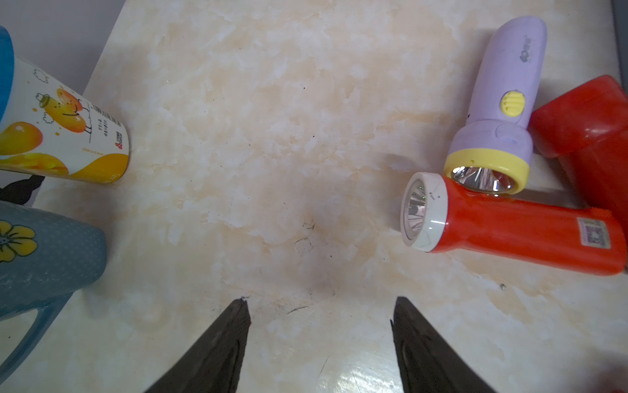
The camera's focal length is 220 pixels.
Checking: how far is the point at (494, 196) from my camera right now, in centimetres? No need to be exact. 14 cm.
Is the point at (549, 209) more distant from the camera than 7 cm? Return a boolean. True
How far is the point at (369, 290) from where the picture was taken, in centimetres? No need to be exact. 16 cm.
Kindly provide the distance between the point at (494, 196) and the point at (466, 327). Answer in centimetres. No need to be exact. 8 cm.
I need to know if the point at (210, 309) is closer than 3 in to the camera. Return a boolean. False
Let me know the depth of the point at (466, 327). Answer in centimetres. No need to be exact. 15 cm.
